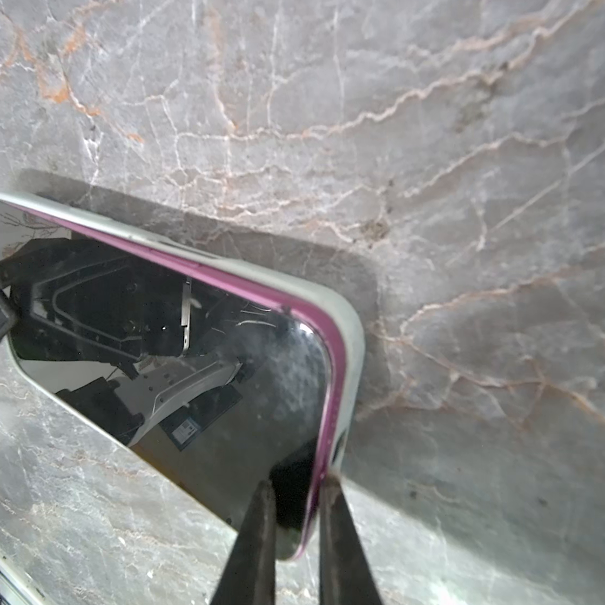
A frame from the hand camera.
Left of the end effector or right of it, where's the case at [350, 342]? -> Right!
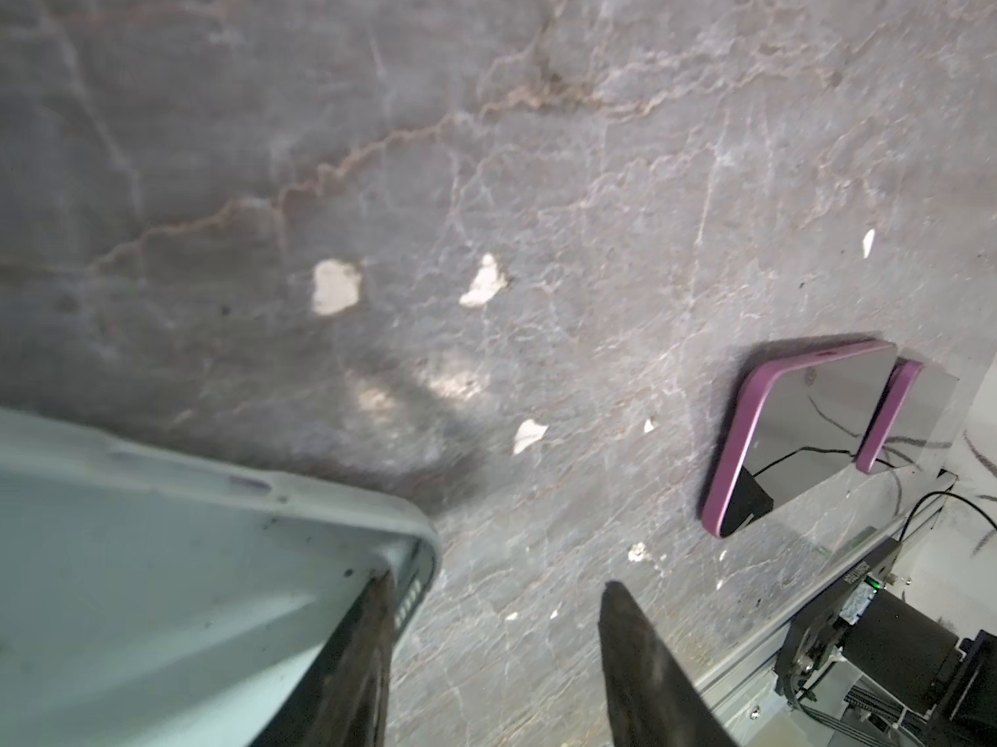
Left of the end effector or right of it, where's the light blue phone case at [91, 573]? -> Left!
